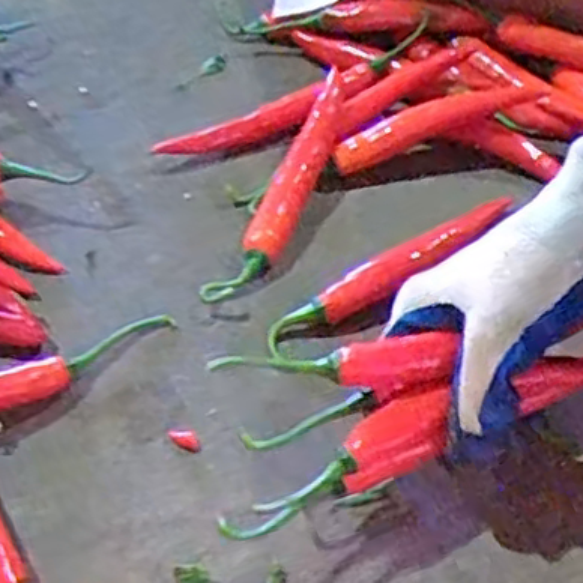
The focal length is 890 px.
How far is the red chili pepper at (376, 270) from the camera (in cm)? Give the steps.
Edge pixels: (267, 342), (511, 202)
Real span ~ 14.7 cm
Span in the image = sqrt((511 - 267)**2 + (342 - 202)**2) = 281 px
Distance from the camera = focal length * real span / span in the image = 890 * 14.7 / 281 = 46.6 cm
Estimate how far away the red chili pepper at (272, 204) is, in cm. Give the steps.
Edge pixels: (341, 74), (204, 303)
Real span ~ 14.8 cm
Span in the image = sqrt((341 - 204)**2 + (303 - 74)**2) = 267 px
Distance from the camera = focal length * real span / span in the image = 890 * 14.8 / 267 = 49.3 cm
